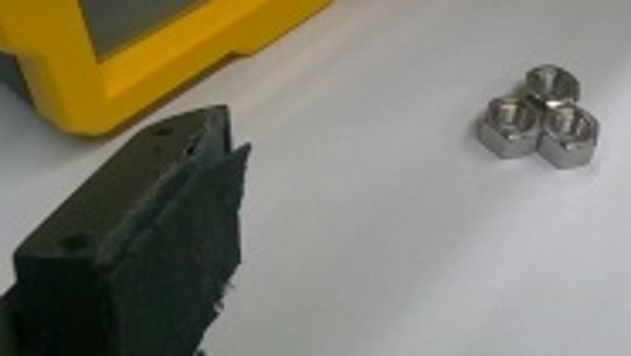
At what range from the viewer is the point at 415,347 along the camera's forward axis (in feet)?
0.734

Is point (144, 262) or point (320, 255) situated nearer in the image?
point (144, 262)

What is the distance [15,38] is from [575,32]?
0.218 m

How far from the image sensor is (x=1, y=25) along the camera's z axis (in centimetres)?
21.5

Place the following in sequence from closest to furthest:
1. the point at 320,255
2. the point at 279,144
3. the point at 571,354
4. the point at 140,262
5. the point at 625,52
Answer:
the point at 140,262 → the point at 571,354 → the point at 320,255 → the point at 279,144 → the point at 625,52

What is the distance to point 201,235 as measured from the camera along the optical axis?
93 millimetres

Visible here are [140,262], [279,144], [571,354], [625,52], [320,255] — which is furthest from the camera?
[625,52]

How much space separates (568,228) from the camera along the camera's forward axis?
24.7 centimetres

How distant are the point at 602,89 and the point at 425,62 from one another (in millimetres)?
74

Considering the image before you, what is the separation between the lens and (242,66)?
0.299 m

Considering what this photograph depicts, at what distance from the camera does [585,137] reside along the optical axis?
0.844 ft

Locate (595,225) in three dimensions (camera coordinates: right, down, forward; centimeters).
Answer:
(9.7, 1.7, 24.7)

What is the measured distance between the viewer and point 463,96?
28.6 centimetres

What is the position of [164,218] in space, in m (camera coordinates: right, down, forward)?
(-0.016, 0.004, 0.082)

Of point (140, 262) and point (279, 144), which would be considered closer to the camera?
point (140, 262)

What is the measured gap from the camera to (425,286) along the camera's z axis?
0.236m

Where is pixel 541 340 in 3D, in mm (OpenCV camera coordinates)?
(69, 50, 222)

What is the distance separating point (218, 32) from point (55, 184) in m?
0.077

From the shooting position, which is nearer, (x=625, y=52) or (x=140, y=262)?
(x=140, y=262)

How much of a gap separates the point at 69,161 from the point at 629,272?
0.638ft

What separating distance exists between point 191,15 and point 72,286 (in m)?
0.222

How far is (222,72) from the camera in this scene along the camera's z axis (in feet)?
0.972

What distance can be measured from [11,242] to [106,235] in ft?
0.634
